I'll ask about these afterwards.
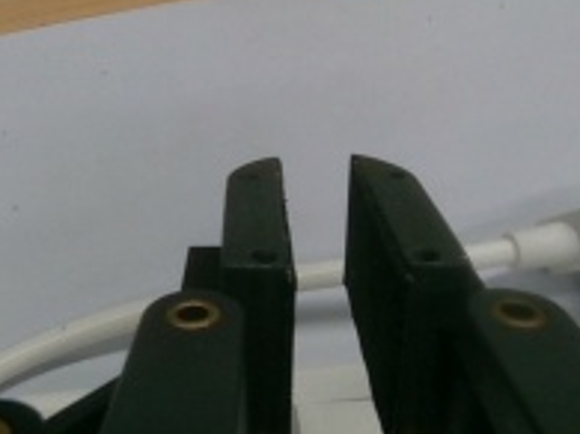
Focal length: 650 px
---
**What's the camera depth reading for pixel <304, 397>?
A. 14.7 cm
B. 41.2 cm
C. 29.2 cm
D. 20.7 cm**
A

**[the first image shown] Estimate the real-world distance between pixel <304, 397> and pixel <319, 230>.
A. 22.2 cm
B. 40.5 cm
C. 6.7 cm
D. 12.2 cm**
C

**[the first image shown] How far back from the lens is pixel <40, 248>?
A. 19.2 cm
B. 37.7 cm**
A

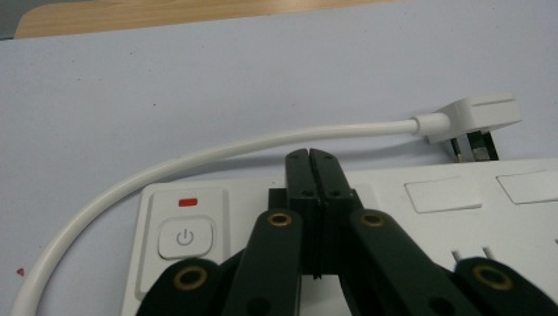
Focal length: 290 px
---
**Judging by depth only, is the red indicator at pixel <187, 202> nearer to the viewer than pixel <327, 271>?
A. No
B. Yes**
A

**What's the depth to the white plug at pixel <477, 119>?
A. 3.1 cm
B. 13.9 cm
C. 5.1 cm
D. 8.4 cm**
B

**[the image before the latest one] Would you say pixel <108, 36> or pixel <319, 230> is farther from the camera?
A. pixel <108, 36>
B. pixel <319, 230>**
A

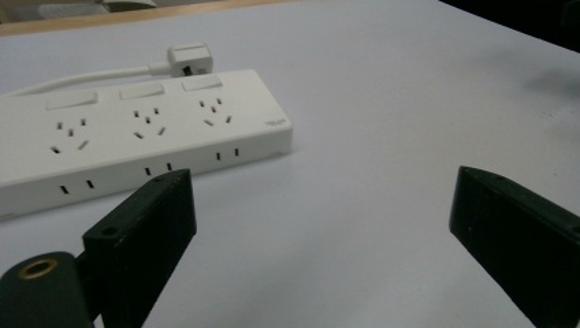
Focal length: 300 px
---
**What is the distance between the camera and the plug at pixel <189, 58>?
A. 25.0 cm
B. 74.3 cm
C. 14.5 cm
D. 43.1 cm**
A

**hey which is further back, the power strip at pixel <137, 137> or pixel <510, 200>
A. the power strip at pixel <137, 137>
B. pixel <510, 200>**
A

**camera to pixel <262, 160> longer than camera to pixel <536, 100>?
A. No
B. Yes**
A

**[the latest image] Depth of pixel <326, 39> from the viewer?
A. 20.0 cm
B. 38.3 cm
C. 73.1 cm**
B

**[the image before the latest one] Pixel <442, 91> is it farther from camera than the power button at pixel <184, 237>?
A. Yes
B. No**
A

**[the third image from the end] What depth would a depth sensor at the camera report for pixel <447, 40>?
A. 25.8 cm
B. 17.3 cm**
A

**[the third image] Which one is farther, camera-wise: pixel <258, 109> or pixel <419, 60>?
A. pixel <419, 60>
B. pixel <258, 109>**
A

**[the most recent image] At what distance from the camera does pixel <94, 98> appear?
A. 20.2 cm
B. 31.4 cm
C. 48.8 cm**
A

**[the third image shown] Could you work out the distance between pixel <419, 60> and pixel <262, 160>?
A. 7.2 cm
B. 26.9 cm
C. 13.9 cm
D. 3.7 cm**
B

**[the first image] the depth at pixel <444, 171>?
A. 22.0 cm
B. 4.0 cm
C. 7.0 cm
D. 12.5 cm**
A

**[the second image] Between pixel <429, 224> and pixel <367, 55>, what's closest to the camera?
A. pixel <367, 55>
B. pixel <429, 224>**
B

